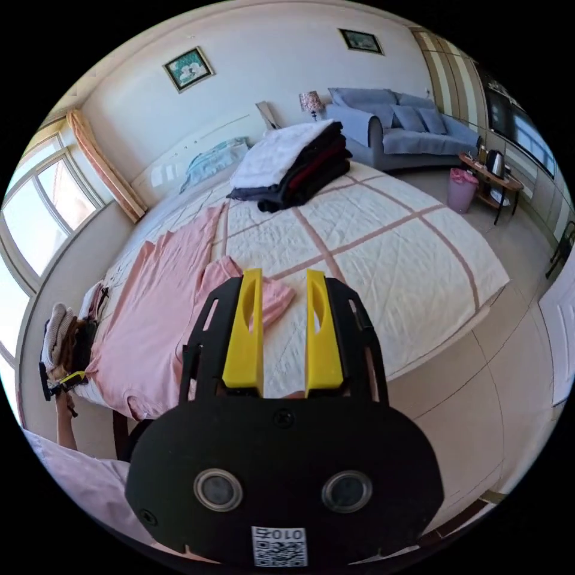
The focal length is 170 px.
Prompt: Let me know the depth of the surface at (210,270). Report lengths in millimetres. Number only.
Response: 320

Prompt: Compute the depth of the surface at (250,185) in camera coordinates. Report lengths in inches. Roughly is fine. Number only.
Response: 17

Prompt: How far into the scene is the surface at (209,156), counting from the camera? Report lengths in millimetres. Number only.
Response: 1368

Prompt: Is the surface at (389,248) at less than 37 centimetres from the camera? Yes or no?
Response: yes

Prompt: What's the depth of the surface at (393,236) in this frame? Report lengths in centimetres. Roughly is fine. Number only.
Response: 24

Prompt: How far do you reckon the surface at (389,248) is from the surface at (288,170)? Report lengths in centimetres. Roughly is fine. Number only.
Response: 31

